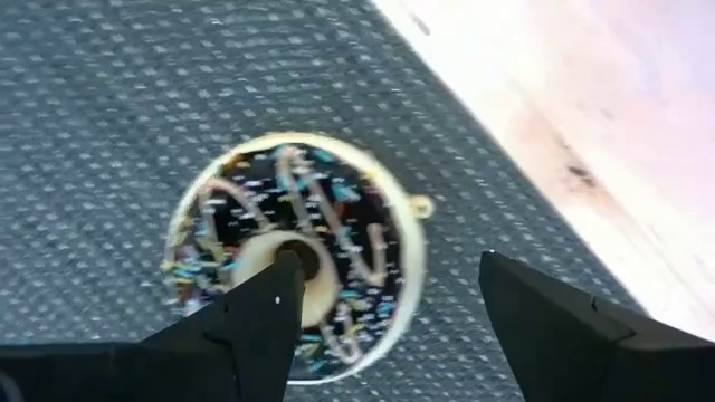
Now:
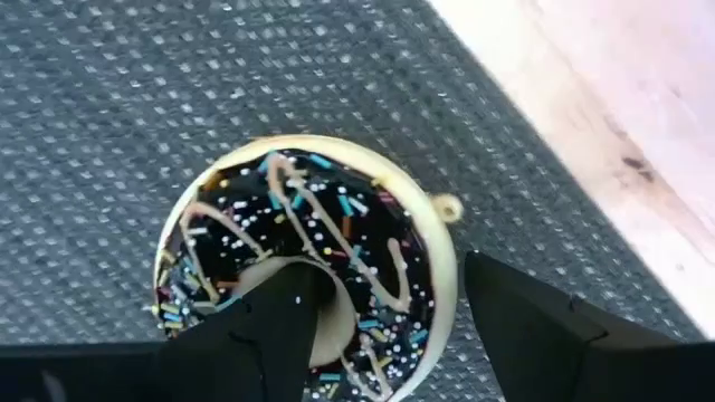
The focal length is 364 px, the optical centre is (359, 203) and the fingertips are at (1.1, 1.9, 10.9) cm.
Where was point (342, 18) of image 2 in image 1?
[312, 29]
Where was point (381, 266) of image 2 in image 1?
[365, 245]
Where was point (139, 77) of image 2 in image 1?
[142, 80]
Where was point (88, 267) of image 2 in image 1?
[95, 248]
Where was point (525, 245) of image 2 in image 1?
[492, 237]
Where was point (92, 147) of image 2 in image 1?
[100, 142]
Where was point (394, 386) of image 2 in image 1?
[365, 349]
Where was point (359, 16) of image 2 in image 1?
[325, 26]
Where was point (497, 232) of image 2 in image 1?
[468, 227]
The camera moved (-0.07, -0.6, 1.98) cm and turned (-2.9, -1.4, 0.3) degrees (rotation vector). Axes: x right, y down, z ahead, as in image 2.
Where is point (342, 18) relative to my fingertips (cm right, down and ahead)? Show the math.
In image 1: (312, 29)
Lens distortion: too large to triangulate
Depth ~ 9.6 cm
Right of the camera = (x - centre x) * depth / focal length = (342 - 359) * 9.6 / 364 = -0.4 cm
Down from the camera = (y - centre y) * depth / focal length = (18 - 203) * 9.6 / 364 = -4.9 cm
From the fingertips = (right, down, depth) - fingertips = (-0.4, -4.9, 9.6) - (1.1, 1.9, 10.9) = (-1.5, -6.8, -1.3) cm
Between the fingers? no
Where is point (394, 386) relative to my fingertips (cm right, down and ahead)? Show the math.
In image 1: (365, 349)
Lens distortion: small
Without the rotation = (365, 349) rotated by (2.9, 1.4, -0.3) degrees = (374, 328)
Parallax in y = 328 - 386 = -58 px
Pixels from centre = 328 - 203 = 125 px
Depth = (focal length * move down - pixels from centre * move ahead) / parallax = (364 * (-0.6) - 125 * 1.98) / (-58) = (-218.4 - 247.5) / (-58) = -465.9 / (-58) = 8.0 cm
Right of the camera = (x - centre x) * depth / focal length = (394 - 359) * 8.0 / 364 = 0.8 cm
Down from the camera = (y - centre y) * depth / focal length = (386 - 203) * 8.0 / 364 = 4.0 cm
From the fingertips = (right, down, depth) - fingertips = (0.8, 4.0, 8.0) - (1.1, 1.9, 10.9) = (-0.3, 2.1, -2.9) cm
Between the fingers? maybe
